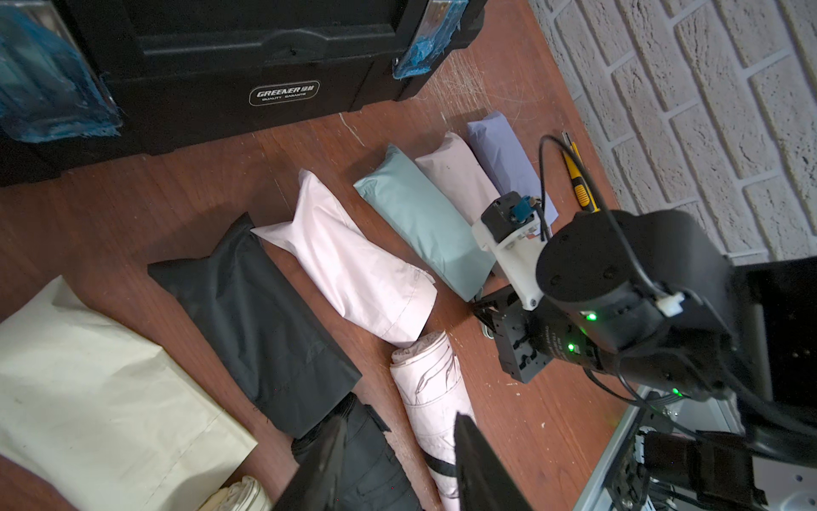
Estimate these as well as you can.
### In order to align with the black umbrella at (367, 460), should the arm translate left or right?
left

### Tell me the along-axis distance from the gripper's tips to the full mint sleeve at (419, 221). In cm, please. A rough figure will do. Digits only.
22

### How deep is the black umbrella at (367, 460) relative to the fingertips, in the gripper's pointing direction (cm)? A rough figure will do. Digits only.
7

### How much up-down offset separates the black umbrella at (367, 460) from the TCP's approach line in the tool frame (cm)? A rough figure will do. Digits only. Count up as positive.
-14

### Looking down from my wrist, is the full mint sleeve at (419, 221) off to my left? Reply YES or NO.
NO

